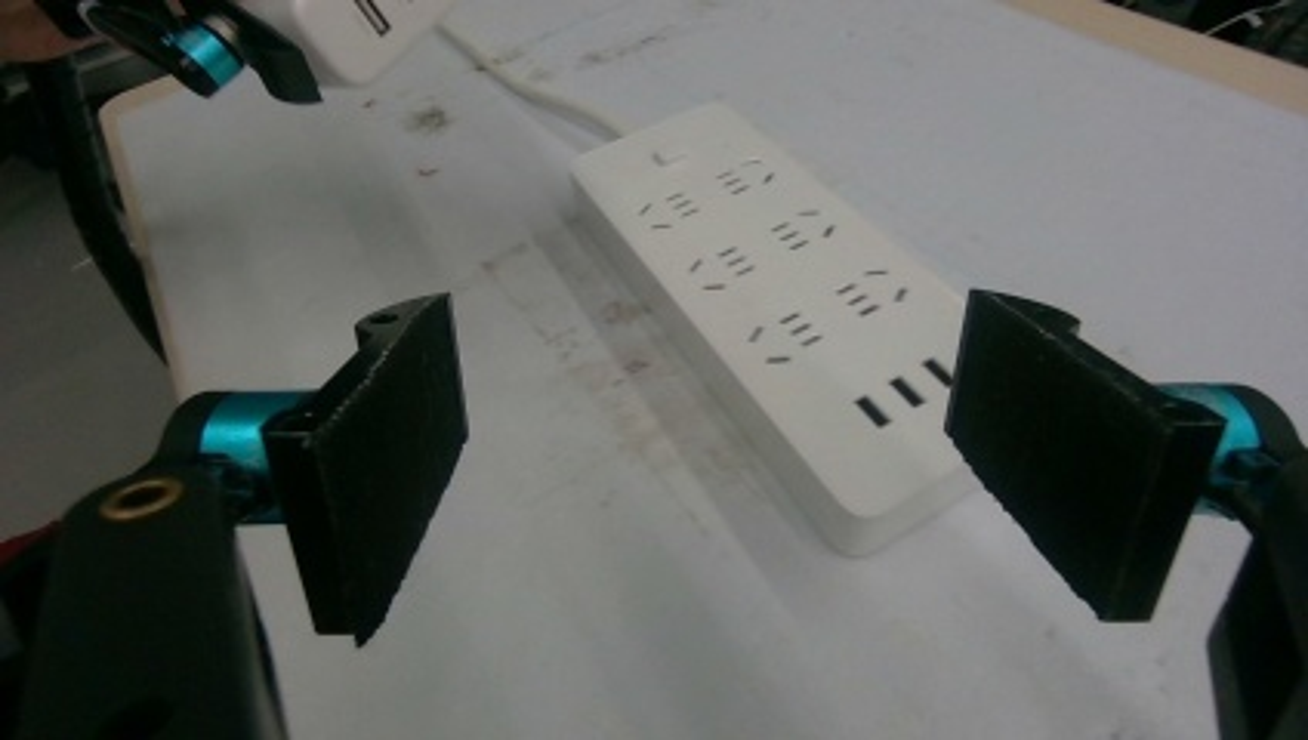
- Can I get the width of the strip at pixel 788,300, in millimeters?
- It measures about 89 millimeters.
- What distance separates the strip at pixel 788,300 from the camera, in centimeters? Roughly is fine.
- About 25 centimeters from the camera.
